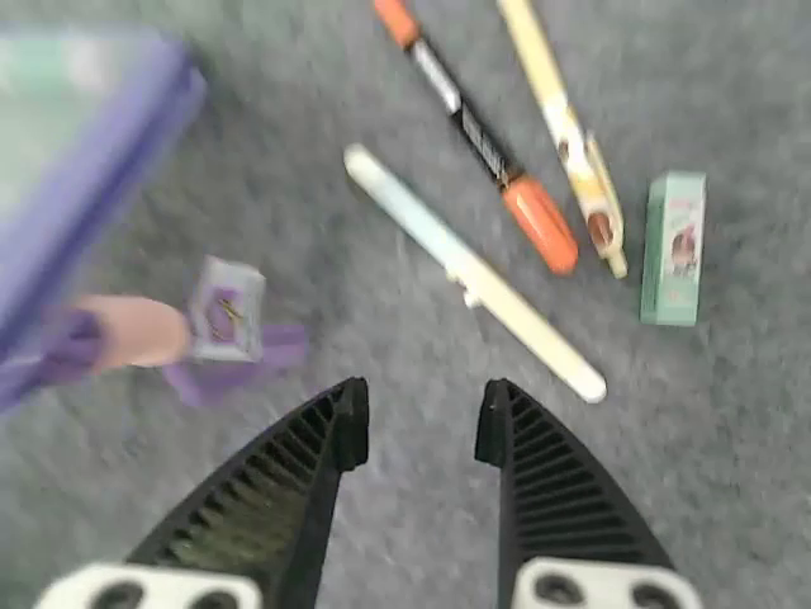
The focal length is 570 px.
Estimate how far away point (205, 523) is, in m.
0.086
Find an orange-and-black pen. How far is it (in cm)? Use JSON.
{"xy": [475, 133], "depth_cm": 23.6}
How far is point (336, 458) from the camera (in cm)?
11.5
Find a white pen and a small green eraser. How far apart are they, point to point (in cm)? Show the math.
White pen: at (470, 273), depth ≈ 23.1 cm
Small green eraser: at (673, 248), depth ≈ 22.7 cm
Offset in the image plane ≈ 8.0 cm
Depth offset = 23.1 − 22.7 = 0.4 cm
Distance = √(offset in the image plane² + depth offset²) = √(8.0² + 0.4²) = 8.0 cm
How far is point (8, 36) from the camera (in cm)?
24.0
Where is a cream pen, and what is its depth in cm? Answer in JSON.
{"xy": [565, 138], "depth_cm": 23.3}
